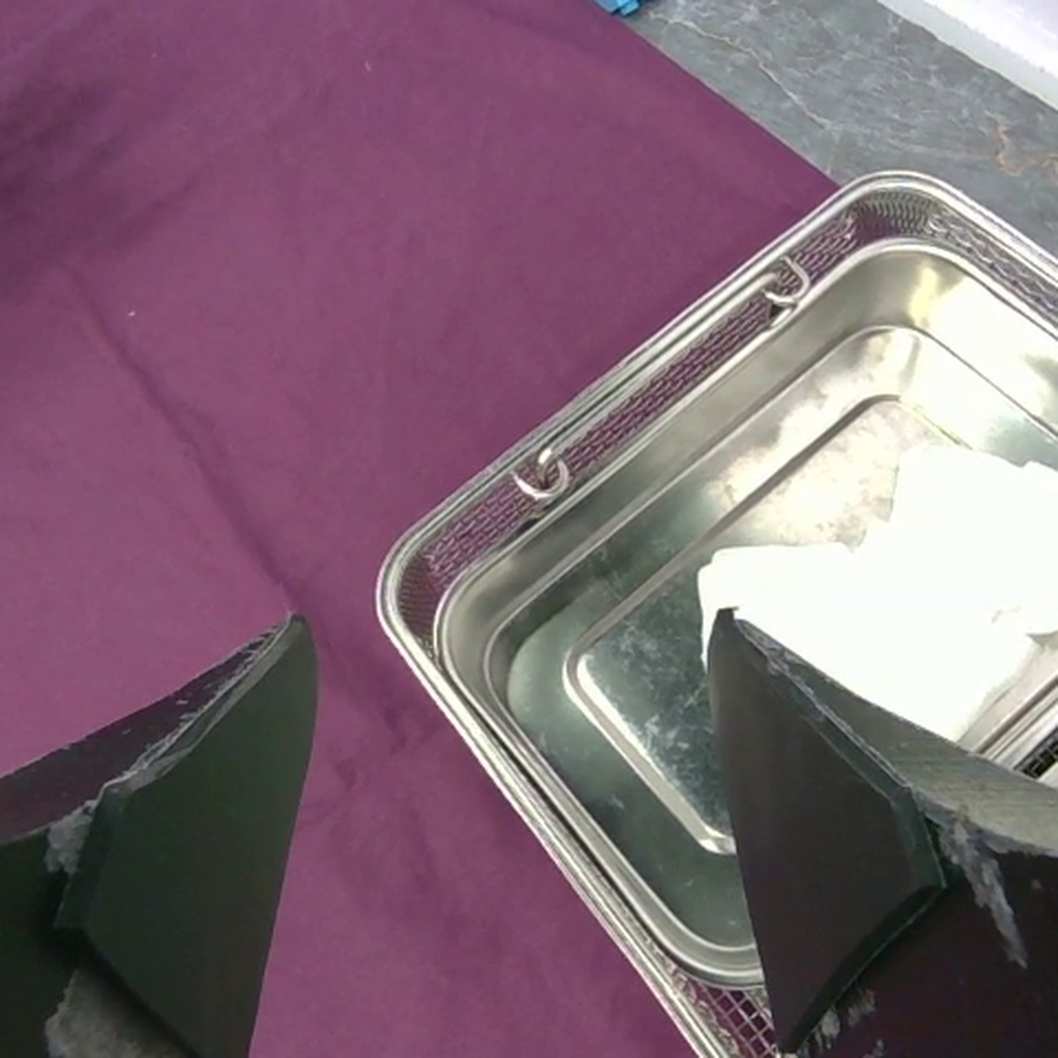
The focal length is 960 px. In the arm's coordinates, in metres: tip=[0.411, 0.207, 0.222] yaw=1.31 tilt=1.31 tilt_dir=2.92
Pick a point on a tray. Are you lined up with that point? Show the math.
Tray: at (428, 578)
Going straight down, the gripper lands at: (596, 813)
Offset right in the picture ≈ -0.050 m
Offset up in the picture ≈ 0.070 m
Picture right, in the arm's axes = (cos(yaw), sin(yaw)) = (cos(1.31), sin(1.31)) = (0.258, 0.966)
Picture up, in the arm's axes = (-sin(yaw), cos(yaw)) = (-0.966, 0.258)
Move = offset right × picture right + offset up × picture up = -0.050 × (0.258, 0.966) + 0.070 × (-0.966, 0.258) = (-0.081, -0.030) m
New position = tip + move = (0.411, 0.207) + (-0.081, -0.030) = (0.330, 0.177) m
Distance to move = √((-0.081)² + (-0.030)²) = 0.086 m
Lined up (within 0.02 m)? 0.086 ≥ 0.02, so no
